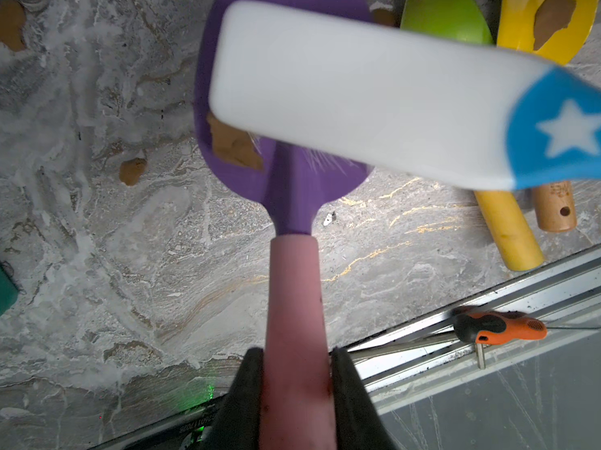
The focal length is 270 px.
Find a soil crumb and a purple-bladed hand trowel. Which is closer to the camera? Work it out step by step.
Soil crumb: pixel (558, 6), depth ≈ 18.6 cm
Purple-bladed hand trowel: pixel (302, 179), depth ≈ 9.7 cm
Depths: 9.7 < 18.6
Closer to the camera: purple-bladed hand trowel
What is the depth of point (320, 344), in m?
0.081
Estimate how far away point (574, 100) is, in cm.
6.3
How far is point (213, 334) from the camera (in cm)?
25.5
